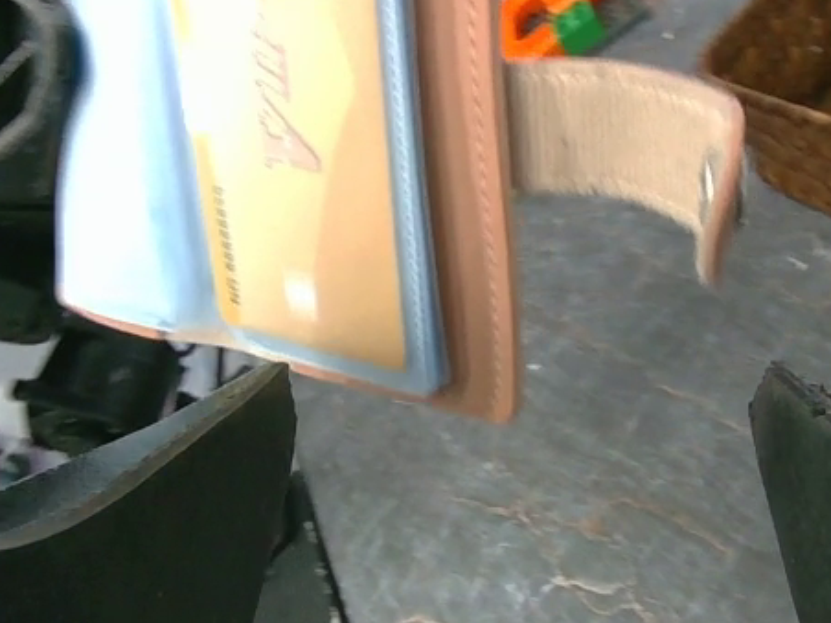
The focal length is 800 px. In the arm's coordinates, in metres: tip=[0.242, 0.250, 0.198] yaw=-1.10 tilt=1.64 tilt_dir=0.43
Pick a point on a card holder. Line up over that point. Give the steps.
Card holder: pixel (464, 120)
Spot straight below the gripper: (522, 376)
Error right in the image ≈ 0.020 m (measured parallel to the ground, though from here the point appears left of the landing spot)
Error up in the image ≈ 0.013 m
Image right, in the arm's axes = (cos(yaw), sin(yaw)) = (cos(-1.10), sin(-1.10)) = (0.454, -0.891)
Image up, in the arm's axes = (-sin(yaw), cos(yaw)) = (0.891, 0.454)
Move = error right × image right + error up × image up = 0.020 × (0.454, -0.891) + 0.013 × (0.891, 0.454) = (0.021, -0.012) m
New position = tip + move = (0.242, 0.250) + (0.021, -0.012) = (0.263, 0.238) m
Distance to move = √(0.021² + (-0.012)²) = 0.024 m
Already lined up (within 0.02 m)? 0.024 ≥ 0.02, so no
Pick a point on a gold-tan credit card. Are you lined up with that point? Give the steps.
Gold-tan credit card: pixel (291, 101)
Spot straight below the gripper: (522, 376)
Error right in the image ≈ -0.008 m
Error up in the image ≈ 0.028 m
Image right, in the arm's axes = (cos(yaw), sin(yaw)) = (cos(-1.10), sin(-1.10)) = (0.454, -0.891)
Image up, in the arm's axes = (-sin(yaw), cos(yaw)) = (0.891, 0.454)
Move = error right × image right + error up × image up = -0.008 × (0.454, -0.891) + 0.028 × (0.891, 0.454) = (0.021, 0.020) m
New position = tip + move = (0.242, 0.250) + (0.021, 0.020) = (0.263, 0.270) m
Distance to move = √(0.021² + 0.020²) = 0.029 m
Lined up (within 0.02 m)? 0.029 ≥ 0.02, so no
